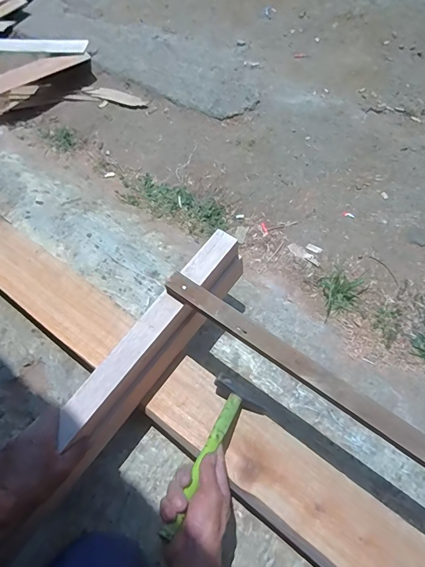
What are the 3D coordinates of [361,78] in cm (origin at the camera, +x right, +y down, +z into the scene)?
(50.2, -68.8, 127.1)

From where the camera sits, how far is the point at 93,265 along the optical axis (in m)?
0.851

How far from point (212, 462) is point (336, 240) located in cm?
64.1

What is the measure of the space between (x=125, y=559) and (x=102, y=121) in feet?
3.860

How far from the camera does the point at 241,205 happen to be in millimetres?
1019

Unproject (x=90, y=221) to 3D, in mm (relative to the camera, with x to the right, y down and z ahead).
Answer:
(-298, -150, 923)

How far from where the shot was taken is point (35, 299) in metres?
0.752

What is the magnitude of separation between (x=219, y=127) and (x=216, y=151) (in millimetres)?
90

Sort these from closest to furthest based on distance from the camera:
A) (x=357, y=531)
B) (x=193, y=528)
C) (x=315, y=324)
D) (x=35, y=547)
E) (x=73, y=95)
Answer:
(x=193, y=528), (x=357, y=531), (x=35, y=547), (x=315, y=324), (x=73, y=95)

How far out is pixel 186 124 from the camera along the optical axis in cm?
117.6

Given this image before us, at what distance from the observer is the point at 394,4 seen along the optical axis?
1.431 m

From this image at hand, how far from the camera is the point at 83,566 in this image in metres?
0.475

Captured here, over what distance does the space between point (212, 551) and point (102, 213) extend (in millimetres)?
767

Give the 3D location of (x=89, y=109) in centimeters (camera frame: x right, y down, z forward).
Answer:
(-41.0, -57.9, 125.9)

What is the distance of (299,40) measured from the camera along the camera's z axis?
1.419 metres

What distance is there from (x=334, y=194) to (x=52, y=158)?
824mm

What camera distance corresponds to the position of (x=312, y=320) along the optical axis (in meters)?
0.809

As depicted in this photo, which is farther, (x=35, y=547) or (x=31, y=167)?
(x=31, y=167)

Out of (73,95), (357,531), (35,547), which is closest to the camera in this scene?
(357,531)

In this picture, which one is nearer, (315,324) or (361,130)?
(315,324)

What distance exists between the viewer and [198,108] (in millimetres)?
1175

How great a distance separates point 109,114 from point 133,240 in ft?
1.921

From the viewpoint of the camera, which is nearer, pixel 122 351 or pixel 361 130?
pixel 122 351
